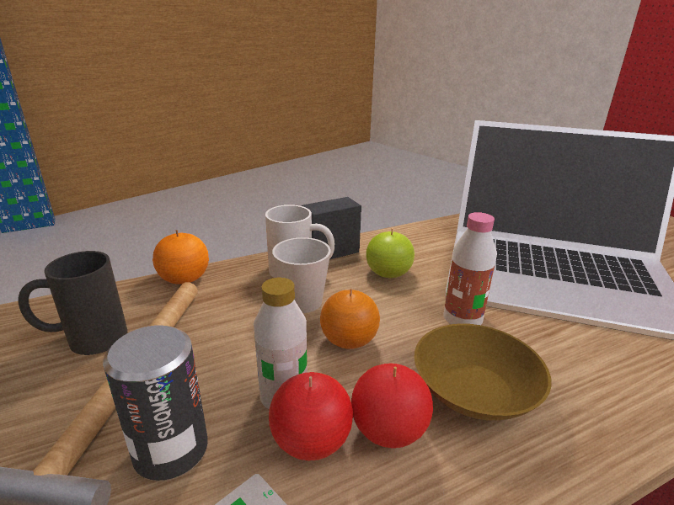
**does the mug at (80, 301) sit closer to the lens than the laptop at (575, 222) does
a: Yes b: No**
a

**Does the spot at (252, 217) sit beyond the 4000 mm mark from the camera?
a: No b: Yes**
a

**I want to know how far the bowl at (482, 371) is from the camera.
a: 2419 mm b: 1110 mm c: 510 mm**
c

